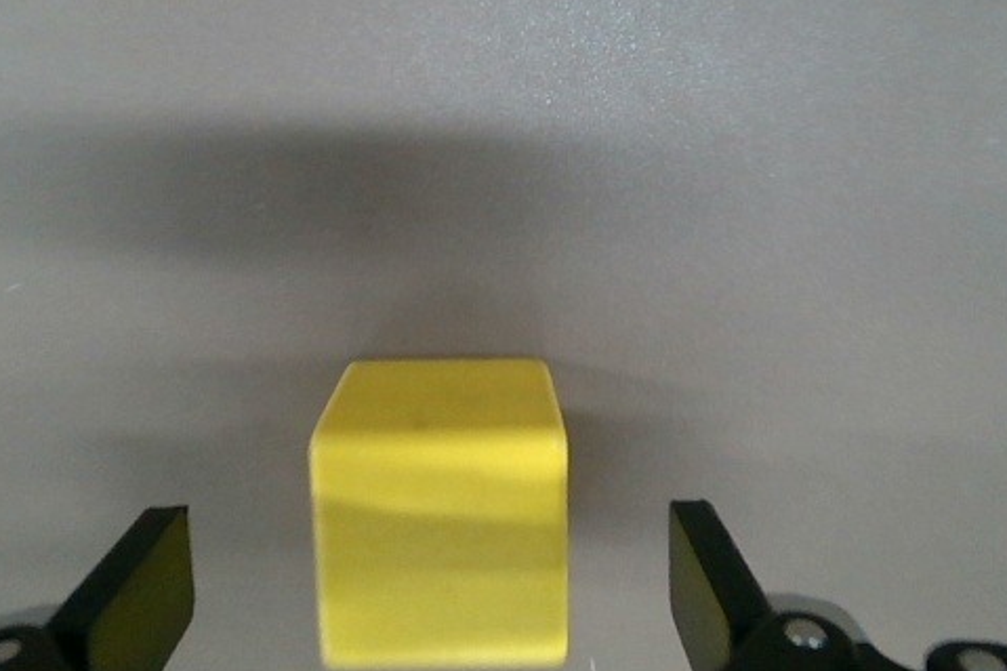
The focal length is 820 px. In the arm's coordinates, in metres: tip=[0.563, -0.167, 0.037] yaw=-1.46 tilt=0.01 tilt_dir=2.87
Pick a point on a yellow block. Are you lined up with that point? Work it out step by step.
Yellow block: at (440, 514)
Spot straight below the gripper: (431, 518)
Gap right in the image ≈ 0.003 m
Gap up in the image ≈ 0.006 m
Image right, in the arm's axes = (cos(yaw), sin(yaw)) = (cos(-1.46), sin(-1.46)) = (0.111, -0.994)
Image up, in the arm's axes = (-sin(yaw), cos(yaw)) = (0.994, 0.111)
Move = gap right × image right + gap up × image up = 0.003 × (0.111, -0.994) + 0.006 × (0.994, 0.111) = (0.006, -0.002) m
Goal = tip + move = (0.563, -0.167) + (0.006, -0.002) = (0.569, -0.169) m
Distance to move = √(0.006² + (-0.002)²) = 0.006 m
Lined up (within 0.02 m)? 0.006 < 0.02, so yes
